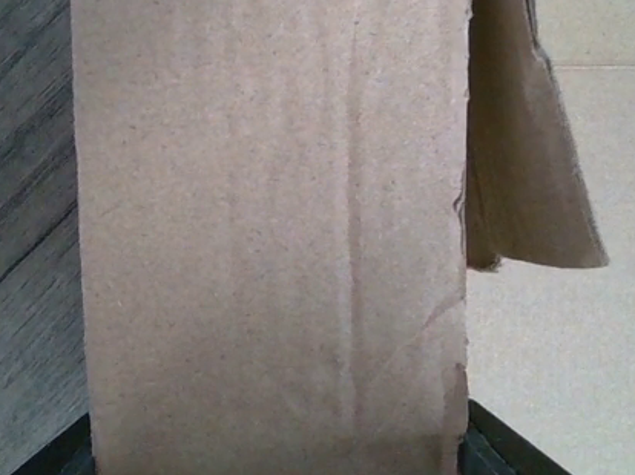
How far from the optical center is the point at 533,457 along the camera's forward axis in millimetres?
72

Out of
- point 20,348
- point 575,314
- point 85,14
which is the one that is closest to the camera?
point 85,14

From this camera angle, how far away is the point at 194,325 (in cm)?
7.3

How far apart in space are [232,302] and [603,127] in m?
0.156

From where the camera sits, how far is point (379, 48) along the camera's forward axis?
0.244 ft

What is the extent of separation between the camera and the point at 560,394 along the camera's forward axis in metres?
0.186

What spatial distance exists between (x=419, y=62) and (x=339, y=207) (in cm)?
2.1

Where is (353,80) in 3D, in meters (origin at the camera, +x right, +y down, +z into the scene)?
(0.004, -0.020, 0.074)

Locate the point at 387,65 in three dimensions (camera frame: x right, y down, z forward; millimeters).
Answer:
(9, -22, 75)

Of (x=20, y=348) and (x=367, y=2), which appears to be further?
(x=20, y=348)

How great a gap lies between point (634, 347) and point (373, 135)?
6.18 inches

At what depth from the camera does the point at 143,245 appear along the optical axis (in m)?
0.071

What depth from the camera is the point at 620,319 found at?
0.193 m

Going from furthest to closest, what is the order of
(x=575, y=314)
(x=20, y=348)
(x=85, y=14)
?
(x=575, y=314) > (x=20, y=348) > (x=85, y=14)

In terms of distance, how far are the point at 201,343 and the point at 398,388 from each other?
0.085 ft

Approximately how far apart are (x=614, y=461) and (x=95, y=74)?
19.4 centimetres

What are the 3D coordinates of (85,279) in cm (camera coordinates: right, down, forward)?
(-2.8, 0.5, 7.1)

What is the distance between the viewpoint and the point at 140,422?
0.238 ft

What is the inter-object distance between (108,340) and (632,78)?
7.10 inches

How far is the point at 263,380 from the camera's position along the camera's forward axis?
0.075 m

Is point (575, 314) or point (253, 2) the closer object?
point (253, 2)

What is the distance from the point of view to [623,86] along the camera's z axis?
0.188m

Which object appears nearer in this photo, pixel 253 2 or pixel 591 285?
pixel 253 2
